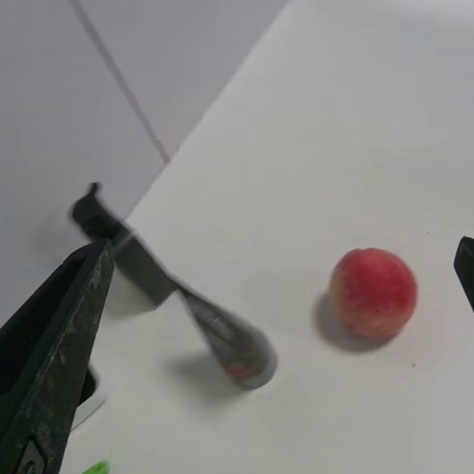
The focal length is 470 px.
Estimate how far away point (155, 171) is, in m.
0.629
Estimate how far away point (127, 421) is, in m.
0.452
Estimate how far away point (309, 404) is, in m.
0.408
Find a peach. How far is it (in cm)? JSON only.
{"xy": [372, 291], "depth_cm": 37.5}
